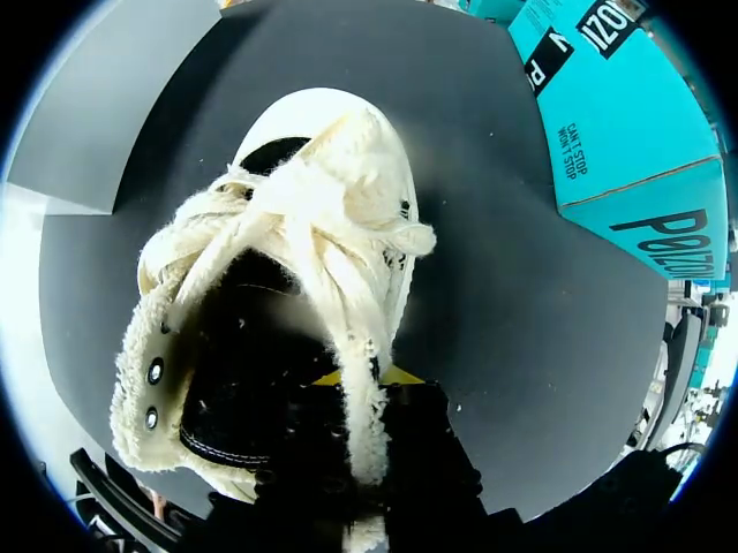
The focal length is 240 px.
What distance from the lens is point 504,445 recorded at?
141mm

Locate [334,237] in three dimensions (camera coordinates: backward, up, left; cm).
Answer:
(-7.4, 1.1, 1.0)

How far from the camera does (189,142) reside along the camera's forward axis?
130mm

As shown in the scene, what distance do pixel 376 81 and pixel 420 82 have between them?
3.4 cm

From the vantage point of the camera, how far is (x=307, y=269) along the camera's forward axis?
0.219 ft

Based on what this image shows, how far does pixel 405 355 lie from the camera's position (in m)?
0.137

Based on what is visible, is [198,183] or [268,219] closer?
[268,219]

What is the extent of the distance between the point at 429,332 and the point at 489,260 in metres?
0.059

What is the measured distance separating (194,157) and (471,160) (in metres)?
0.199

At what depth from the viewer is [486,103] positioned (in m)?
0.146

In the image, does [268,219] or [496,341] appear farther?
[496,341]

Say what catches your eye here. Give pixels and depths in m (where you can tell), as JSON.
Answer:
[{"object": "teal shoebox", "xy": [612, 128]}, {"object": "fuzzy shoe tongue", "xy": [346, 312], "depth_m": 0.069}]

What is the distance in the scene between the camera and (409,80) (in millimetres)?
142

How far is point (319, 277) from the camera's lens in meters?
0.068

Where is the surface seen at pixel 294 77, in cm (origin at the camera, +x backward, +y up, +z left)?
(-13.7, 15.1, 5.7)

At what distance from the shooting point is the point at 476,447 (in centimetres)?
13.9
